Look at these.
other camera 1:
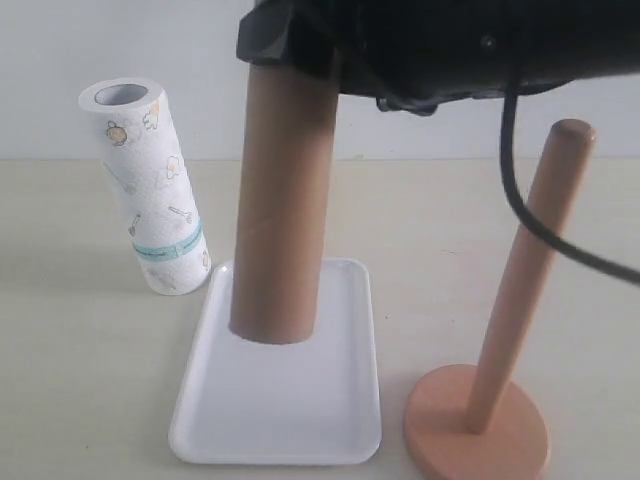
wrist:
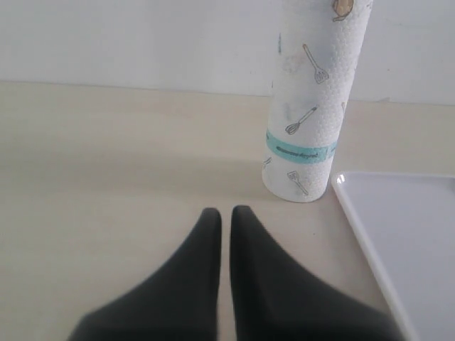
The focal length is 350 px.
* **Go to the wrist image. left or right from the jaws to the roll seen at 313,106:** right
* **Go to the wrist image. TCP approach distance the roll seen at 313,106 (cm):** 24.5
